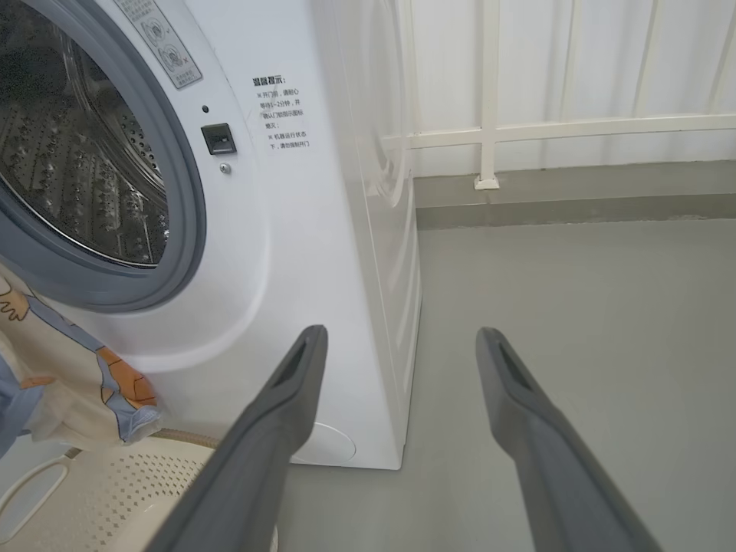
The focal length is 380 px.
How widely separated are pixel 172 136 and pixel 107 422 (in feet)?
1.035

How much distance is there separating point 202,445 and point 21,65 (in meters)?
0.557

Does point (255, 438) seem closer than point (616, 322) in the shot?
Yes

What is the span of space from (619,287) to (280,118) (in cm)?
74.9

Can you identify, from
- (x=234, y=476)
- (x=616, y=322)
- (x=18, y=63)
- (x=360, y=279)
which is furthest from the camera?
(x=616, y=322)

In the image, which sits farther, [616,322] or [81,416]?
[616,322]

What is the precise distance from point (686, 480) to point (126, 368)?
683 mm

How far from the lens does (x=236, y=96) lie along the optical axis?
9.73 inches

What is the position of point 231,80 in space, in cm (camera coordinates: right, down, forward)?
(-8.7, -12.5, 24.2)

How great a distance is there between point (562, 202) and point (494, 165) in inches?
9.15

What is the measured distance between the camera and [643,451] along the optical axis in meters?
0.468

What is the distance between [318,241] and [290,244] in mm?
25

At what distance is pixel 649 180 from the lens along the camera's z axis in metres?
0.930

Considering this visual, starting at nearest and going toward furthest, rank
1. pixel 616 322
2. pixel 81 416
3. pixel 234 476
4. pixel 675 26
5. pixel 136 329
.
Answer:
pixel 234 476
pixel 81 416
pixel 136 329
pixel 616 322
pixel 675 26

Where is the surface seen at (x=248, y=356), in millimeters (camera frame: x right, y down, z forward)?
(-125, 84, 401)

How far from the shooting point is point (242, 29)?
223 millimetres

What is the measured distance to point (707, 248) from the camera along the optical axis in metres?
0.769

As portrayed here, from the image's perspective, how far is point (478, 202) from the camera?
97.5 centimetres

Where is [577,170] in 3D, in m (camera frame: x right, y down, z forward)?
(0.608, -0.305, 1.042)

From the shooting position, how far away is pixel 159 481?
0.528 m

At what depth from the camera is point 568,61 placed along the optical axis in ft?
2.753

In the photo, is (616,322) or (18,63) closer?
(18,63)

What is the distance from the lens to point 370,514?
48.0 centimetres
